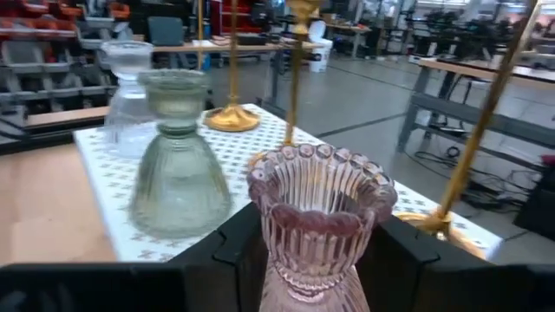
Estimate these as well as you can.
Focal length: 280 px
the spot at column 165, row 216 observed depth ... 16.7 cm.
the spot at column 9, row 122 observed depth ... 50.2 cm.
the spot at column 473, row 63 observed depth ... 217.6 cm.
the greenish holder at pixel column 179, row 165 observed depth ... 16.8 cm.
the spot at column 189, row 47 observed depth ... 203.9 cm.
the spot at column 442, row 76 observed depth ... 269.3 cm.
